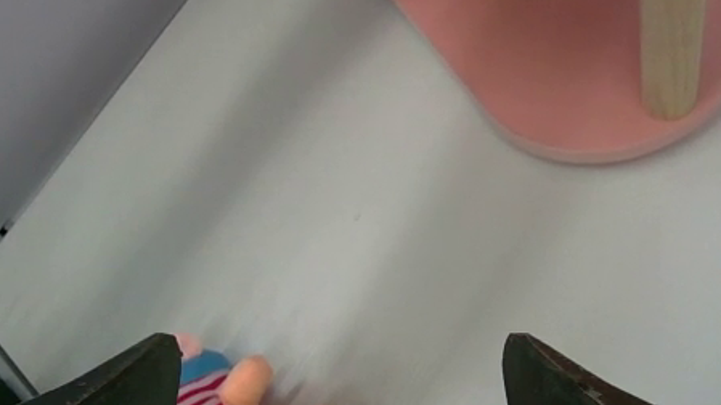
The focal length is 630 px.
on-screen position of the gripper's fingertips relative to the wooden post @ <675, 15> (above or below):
Below.
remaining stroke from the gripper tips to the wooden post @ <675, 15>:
21 cm.
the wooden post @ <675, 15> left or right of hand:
Right.
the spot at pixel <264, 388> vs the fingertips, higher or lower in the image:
Lower.
